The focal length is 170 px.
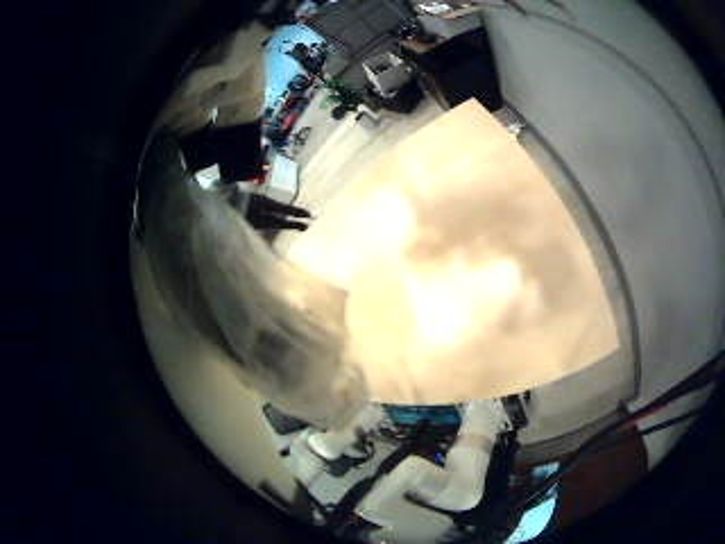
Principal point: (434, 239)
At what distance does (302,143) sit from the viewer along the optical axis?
2.584 metres

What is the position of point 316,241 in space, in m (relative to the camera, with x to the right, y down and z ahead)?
(-0.510, 0.007, 0.635)

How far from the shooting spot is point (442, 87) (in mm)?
838

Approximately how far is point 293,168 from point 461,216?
11.022 feet

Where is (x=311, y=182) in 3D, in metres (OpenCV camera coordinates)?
(-1.824, -0.846, 2.082)

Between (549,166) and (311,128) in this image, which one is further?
(311,128)

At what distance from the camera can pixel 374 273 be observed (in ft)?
1.572

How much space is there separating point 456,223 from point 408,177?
0.661 ft

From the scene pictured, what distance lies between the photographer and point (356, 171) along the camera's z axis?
5.442 feet

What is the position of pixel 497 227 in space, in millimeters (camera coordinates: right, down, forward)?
(136, -26, 359)

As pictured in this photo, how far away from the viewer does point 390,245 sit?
467 mm

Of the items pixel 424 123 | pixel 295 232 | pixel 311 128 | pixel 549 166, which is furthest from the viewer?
pixel 311 128

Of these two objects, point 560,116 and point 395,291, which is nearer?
point 395,291

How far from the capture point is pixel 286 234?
7.353ft

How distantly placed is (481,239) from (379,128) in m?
1.908

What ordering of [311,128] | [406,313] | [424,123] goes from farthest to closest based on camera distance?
[311,128], [424,123], [406,313]

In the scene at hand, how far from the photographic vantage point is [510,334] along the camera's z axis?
31.8cm

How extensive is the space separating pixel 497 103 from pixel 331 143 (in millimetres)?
2231

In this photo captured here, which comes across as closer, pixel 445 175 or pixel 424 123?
pixel 445 175

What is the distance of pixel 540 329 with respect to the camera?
0.294 m

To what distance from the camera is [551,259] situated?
30.6cm

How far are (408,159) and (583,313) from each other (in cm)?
59.5

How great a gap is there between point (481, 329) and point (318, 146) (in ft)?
10.701
